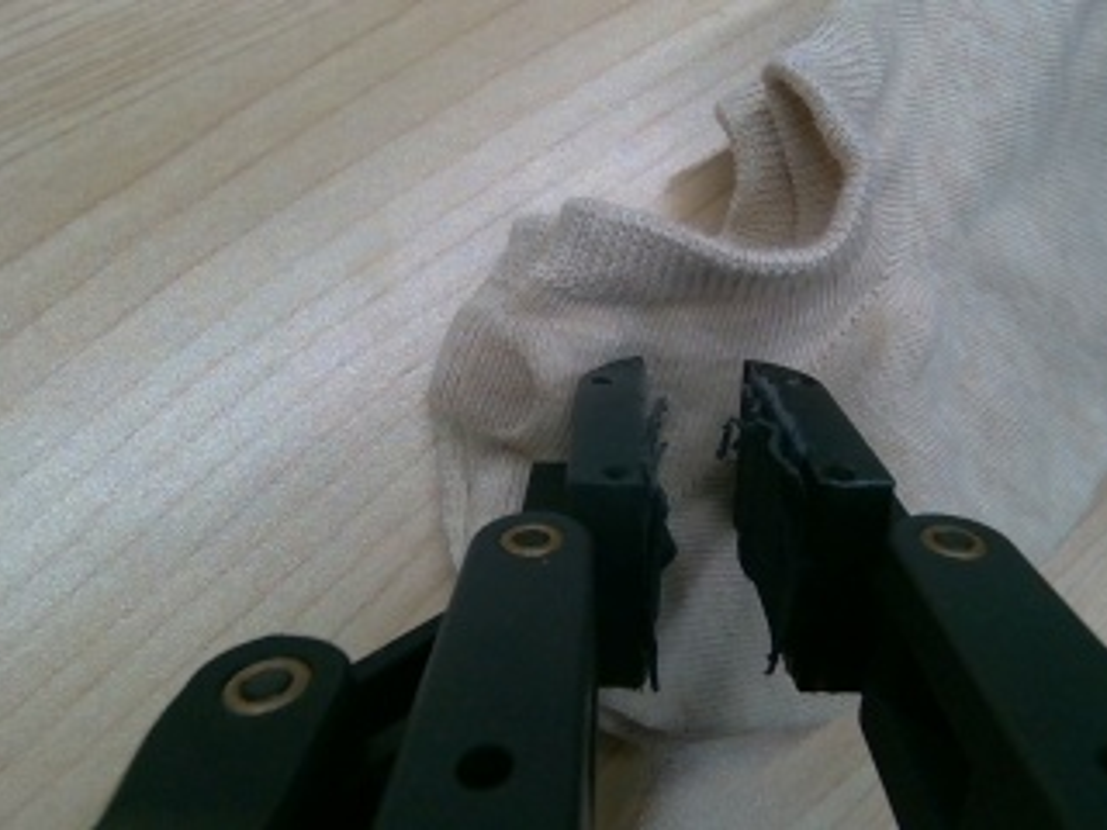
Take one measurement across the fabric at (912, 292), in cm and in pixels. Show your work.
Physical size ~ 8.2 cm
Edge pixels: (752, 86), (1081, 510)
Apparent size = sqrt((1081 - 752)**2 + (510 - 86)**2) = 537 px
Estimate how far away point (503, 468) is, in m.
0.095
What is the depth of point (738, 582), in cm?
9.5
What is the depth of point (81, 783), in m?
0.089
